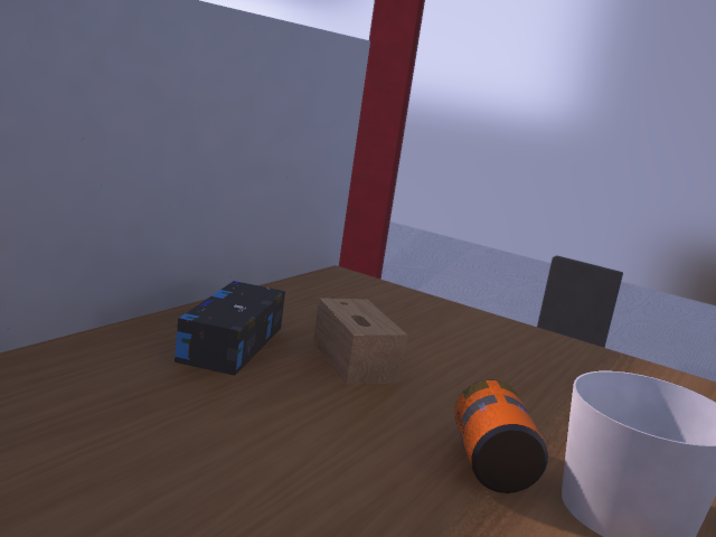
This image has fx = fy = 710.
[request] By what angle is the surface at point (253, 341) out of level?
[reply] 90°
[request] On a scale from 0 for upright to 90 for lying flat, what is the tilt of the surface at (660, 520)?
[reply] 7°
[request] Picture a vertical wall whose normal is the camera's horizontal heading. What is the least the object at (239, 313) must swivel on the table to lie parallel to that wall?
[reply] 79°
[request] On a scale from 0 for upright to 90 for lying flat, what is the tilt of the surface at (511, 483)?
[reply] 0°
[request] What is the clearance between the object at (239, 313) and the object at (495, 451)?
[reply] 26.6 centimetres
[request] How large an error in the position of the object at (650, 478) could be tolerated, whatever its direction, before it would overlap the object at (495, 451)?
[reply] 1.9 centimetres
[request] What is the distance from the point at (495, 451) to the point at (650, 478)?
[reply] 13.8 centimetres
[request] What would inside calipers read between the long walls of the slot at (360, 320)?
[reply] 1.7 centimetres
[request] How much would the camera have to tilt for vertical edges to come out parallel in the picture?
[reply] 15°
